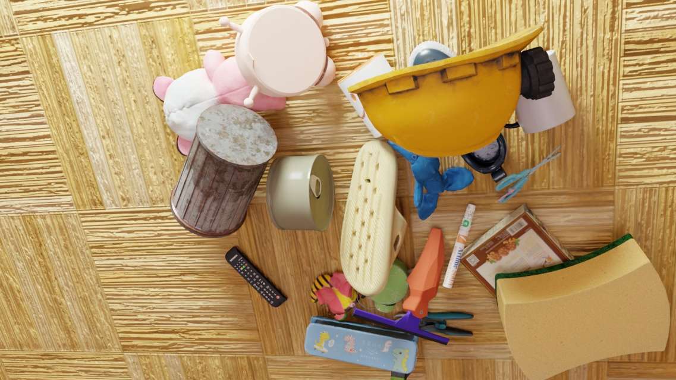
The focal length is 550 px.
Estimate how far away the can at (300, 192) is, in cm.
90.8
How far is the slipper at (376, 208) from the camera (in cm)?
92.8
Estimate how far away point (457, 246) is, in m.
0.914
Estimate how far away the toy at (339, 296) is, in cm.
101.4
